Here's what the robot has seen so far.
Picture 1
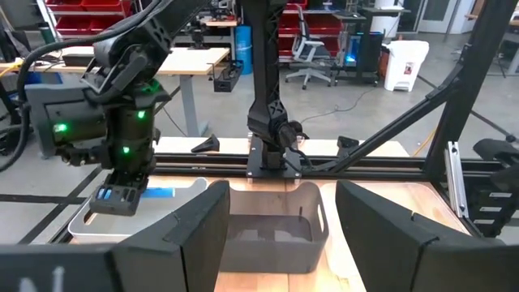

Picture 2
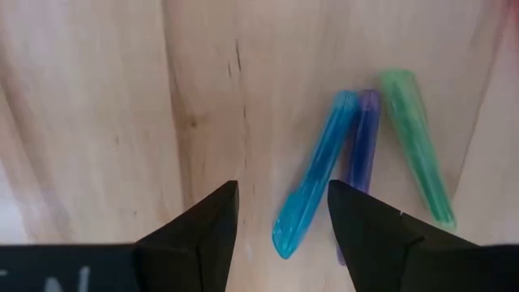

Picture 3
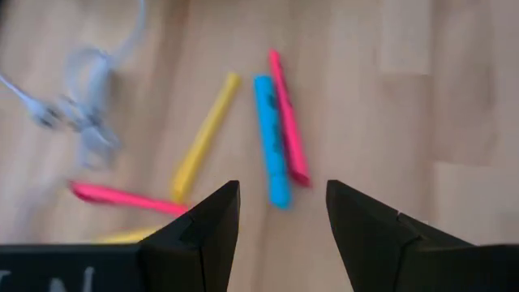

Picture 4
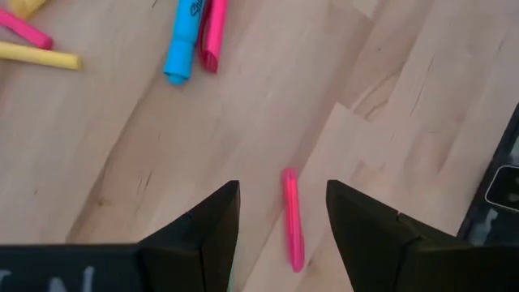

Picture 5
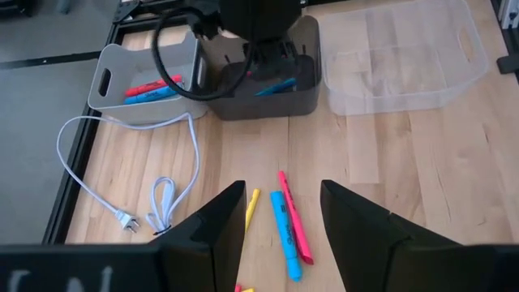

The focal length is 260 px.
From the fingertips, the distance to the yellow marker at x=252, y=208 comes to 11.6 inches.
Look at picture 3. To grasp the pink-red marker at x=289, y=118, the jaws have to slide right.
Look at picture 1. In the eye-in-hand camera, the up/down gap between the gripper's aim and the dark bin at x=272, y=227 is 9.8 inches down.
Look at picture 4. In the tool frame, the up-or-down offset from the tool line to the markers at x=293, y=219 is 2.9 inches down.
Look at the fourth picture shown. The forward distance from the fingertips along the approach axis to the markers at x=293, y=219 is 3.5 inches.
